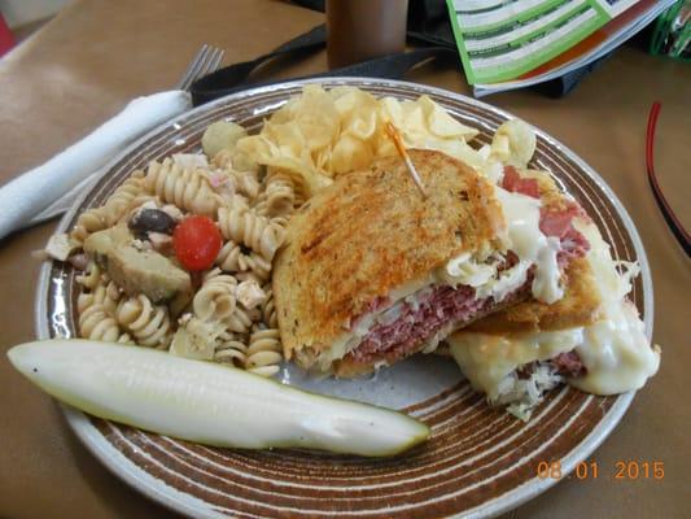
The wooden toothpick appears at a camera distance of 0.35 m.
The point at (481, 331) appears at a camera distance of 0.33 m.
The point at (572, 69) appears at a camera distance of 0.47 m.
